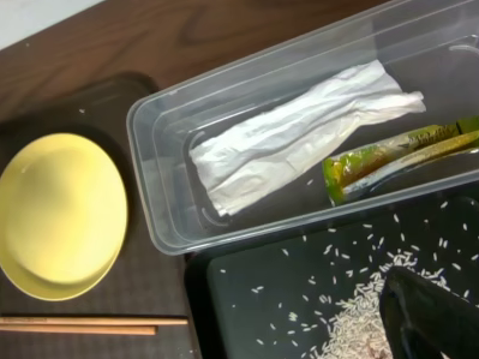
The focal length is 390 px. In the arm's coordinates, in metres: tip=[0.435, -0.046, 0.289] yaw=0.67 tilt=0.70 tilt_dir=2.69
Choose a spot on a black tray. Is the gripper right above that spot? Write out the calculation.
Black tray: pixel (244, 265)
Going straight down, the gripper lands at: (293, 250)
Gap right in the picture ≈ -0.047 m
Gap up in the picture ≈ -0.015 m
Picture right, in the arm's axes = (cos(yaw), sin(yaw)) = (cos(0.67), sin(0.67)) = (0.784, 0.621)
Picture up, in the arm's axes = (-sin(yaw), cos(yaw)) = (-0.621, 0.784)
Move = gap right × picture right + gap up × picture up = -0.047 × (0.784, 0.621) + (-0.015) × (-0.621, 0.784) = (-0.028, -0.041) m
Goal = tip + move = (0.435, -0.046) + (-0.028, -0.041) = (0.407, -0.087) m
Distance to move = √((-0.028)² + (-0.041)²) = 0.050 m
Lined up (within 0.02 m)? 0.050 ≥ 0.02, so no
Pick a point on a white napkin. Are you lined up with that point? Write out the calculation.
White napkin: pixel (250, 160)
Going straight down, the gripper lands at: (293, 250)
Gap right in the picture ≈ -0.035 m
Gap up in the picture ≈ 0.084 m
Picture right, in the arm's axes = (cos(yaw), sin(yaw)) = (cos(0.67), sin(0.67)) = (0.784, 0.621)
Picture up, in the arm's axes = (-sin(yaw), cos(yaw)) = (-0.621, 0.784)
Move = gap right × picture right + gap up × picture up = -0.035 × (0.784, 0.621) + 0.084 × (-0.621, 0.784) = (-0.080, 0.044) m
Goal = tip + move = (0.435, -0.046) + (-0.080, 0.044) = (0.355, -0.002) m
Distance to move = √((-0.080)² + 0.044²) = 0.091 m
Lined up (within 0.02 m)? 0.091 ≥ 0.02, so no
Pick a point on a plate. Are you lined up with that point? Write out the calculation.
Plate: pixel (60, 208)
Going straight down, the gripper lands at: (293, 250)
Gap right in the picture ≈ -0.263 m
Gap up in the picture ≈ 0.042 m
Picture right, in the arm's axes = (cos(yaw), sin(yaw)) = (cos(0.67), sin(0.67)) = (0.784, 0.621)
Picture up, in the arm's axes = (-sin(yaw), cos(yaw)) = (-0.621, 0.784)
Move = gap right × picture right + gap up × picture up = -0.263 × (0.784, 0.621) + 0.042 × (-0.621, 0.784) = (-0.232, -0.130) m
Goal = tip + move = (0.435, -0.046) + (-0.232, -0.130) = (0.203, -0.176) m
Distance to move = √((-0.232)² + (-0.130)²) = 0.266 m
Lined up (within 0.02 m)? 0.266 ≥ 0.02, so no
